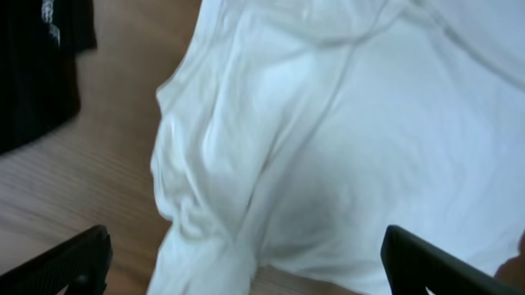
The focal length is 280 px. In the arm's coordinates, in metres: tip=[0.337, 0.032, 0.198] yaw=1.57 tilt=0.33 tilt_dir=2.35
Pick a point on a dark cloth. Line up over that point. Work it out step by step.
Dark cloth: at (24, 86)
Where the gripper would land: (199, 128)
Offset right in the picture: about -0.146 m
Offset up in the picture: about 0.045 m
Picture right, in the arm's axes = (cos(yaw), sin(yaw)) = (cos(1.57), sin(1.57)) = (0.001, 1.000)
Picture up, in the arm's axes = (-sin(yaw), cos(yaw)) = (-1.000, 0.001)
Move = offset right * picture right + offset up * picture up = -0.146 * (0.001, 1.000) + 0.045 * (-1.000, 0.001) = (-0.045, -0.146) m
Target = tip + move = (0.337, 0.032) + (-0.045, -0.146) = (0.292, -0.114) m
Distance to move = sqrt((-0.045)^2 + (-0.146)^2) = 0.153 m
Lined up to begin with (within 0.02 m)? 0.153 >= 0.02, so no
